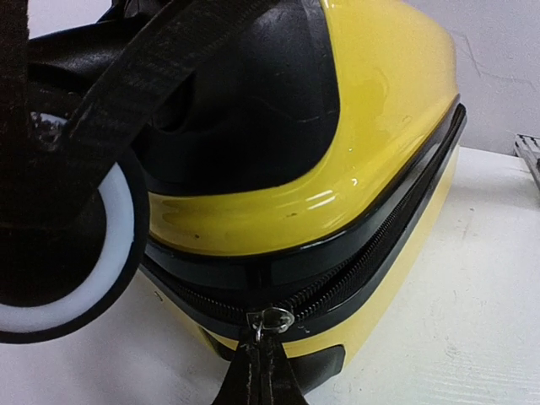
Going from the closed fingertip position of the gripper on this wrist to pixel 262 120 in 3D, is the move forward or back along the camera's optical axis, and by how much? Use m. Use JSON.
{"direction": "back", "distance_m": 0.022}

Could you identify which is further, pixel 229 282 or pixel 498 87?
pixel 498 87

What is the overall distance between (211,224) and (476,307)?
9.75 inches

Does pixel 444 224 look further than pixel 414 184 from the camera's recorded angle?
Yes

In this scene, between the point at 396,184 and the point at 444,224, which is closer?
the point at 396,184

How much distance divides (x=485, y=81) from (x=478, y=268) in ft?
1.324

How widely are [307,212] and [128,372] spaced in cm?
22.3

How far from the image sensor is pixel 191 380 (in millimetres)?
190

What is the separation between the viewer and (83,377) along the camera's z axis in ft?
0.625

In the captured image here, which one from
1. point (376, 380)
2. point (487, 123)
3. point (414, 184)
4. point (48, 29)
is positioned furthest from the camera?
point (487, 123)

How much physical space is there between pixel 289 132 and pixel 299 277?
4.9 cm

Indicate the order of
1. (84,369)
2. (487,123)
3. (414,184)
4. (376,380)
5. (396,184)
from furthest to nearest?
(487,123)
(84,369)
(376,380)
(414,184)
(396,184)

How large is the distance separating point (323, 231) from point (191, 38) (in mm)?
70

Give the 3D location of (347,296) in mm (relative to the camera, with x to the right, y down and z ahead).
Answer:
(32, 38, 103)

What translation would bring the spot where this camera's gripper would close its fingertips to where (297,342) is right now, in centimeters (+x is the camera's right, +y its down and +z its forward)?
(1.5, 0.6, 1.3)

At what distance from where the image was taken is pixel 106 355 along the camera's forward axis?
0.213 metres

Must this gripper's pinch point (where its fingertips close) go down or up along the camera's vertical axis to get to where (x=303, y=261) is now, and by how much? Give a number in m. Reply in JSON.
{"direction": "up", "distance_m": 0.032}

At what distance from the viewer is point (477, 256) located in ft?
0.797

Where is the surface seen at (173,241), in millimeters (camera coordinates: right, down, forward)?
(-31, 15, 95)

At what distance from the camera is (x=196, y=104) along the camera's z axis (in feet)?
0.215

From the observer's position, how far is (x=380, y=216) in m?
0.110

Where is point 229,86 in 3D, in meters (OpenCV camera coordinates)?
(-0.008, -0.026, 0.065)

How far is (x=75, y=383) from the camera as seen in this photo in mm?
184

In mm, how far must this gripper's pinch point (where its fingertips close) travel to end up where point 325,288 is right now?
32

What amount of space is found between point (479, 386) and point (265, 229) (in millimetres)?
209

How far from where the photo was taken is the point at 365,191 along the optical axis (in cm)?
10.3

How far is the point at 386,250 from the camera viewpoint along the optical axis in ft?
0.398
